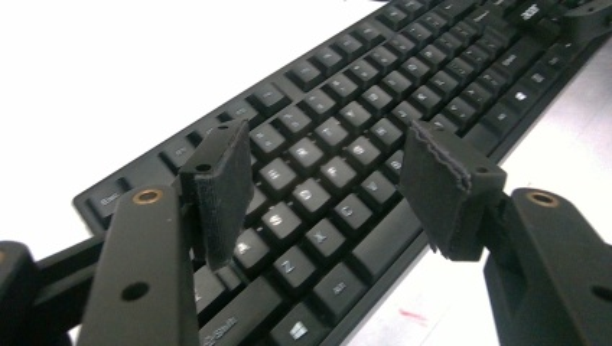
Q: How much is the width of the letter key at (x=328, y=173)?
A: Approximately 0.015 m
